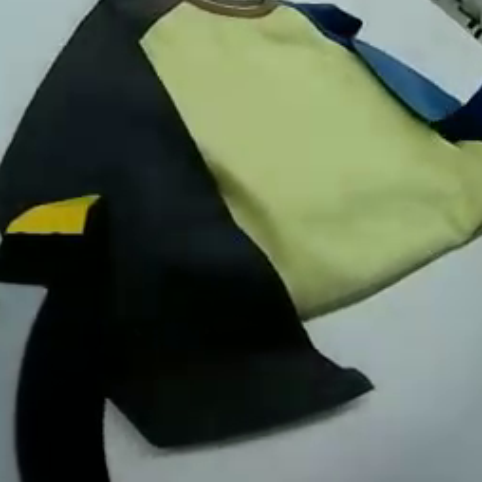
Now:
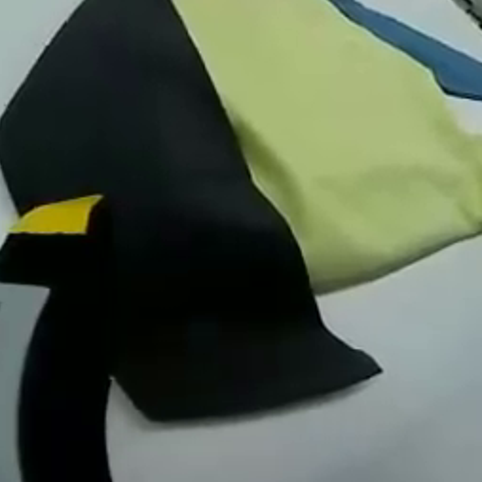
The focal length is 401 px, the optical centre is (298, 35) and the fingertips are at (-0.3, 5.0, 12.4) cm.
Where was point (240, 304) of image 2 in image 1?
[228, 334]
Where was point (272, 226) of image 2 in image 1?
[252, 260]
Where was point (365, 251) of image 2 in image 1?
[350, 273]
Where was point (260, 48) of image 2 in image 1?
[235, 82]
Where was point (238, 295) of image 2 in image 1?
[225, 326]
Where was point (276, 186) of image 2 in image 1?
[253, 221]
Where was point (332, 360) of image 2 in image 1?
[324, 381]
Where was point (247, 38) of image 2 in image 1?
[221, 73]
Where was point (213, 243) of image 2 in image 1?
[197, 280]
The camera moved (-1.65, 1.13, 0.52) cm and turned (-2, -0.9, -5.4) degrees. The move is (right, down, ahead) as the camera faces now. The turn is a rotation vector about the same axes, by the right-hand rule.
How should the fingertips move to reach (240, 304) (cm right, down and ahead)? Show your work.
In image 1: (228, 334)
Lens distortion: too large to triangulate
Depth: about 13.3 cm
Right of the camera: about -2.4 cm
Down from the camera: about 10.8 cm
From the fingertips = (right, down, depth) - fingertips = (-2.4, 10.8, 13.3) - (-0.3, 5.0, 12.4) = (-2.1, 5.8, 0.9) cm
Would closing now pinch that exact spot? no
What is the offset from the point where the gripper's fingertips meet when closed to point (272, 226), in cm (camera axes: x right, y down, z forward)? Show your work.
In image 1: (252, 260)
Lens distortion: too large to triangulate
Depth: about 15.6 cm
Right of the camera: about -1.1 cm
Down from the camera: about 8.1 cm
From the fingertips = (right, down, depth) - fingertips = (-1.1, 8.1, 15.6) - (-0.3, 5.0, 12.4) = (-0.8, 3.1, 3.2) cm
Would closing now pinch that exact spot? no
